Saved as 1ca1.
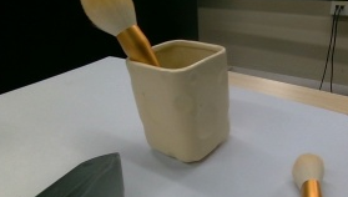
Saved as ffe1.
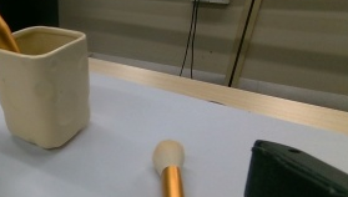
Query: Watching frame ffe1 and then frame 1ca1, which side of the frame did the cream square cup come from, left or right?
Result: left
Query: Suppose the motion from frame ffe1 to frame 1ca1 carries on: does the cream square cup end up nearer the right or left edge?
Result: right
